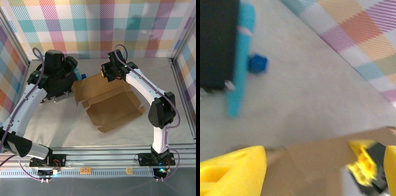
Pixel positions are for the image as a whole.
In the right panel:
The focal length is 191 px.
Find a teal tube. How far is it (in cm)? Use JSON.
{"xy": [239, 59], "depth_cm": 36.7}
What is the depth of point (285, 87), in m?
0.47
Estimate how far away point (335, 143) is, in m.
0.27
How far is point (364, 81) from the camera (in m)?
0.71
